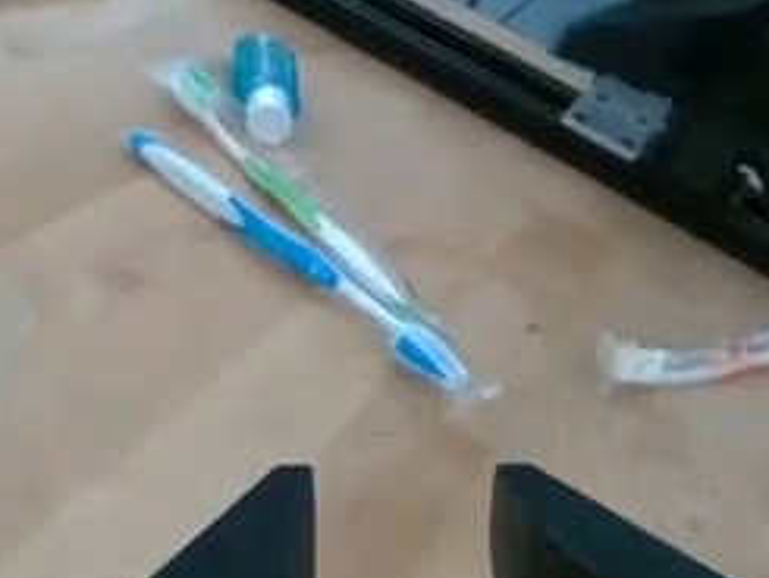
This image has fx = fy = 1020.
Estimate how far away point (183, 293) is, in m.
0.388
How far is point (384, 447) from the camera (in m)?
0.358
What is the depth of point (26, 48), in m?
0.495
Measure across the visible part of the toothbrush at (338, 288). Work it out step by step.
True size ≈ 18.4 cm
Edges: (132, 133), (466, 384)
Size in the image = sqrt((466 - 132)^2 + (384 - 133)^2) = 418 px
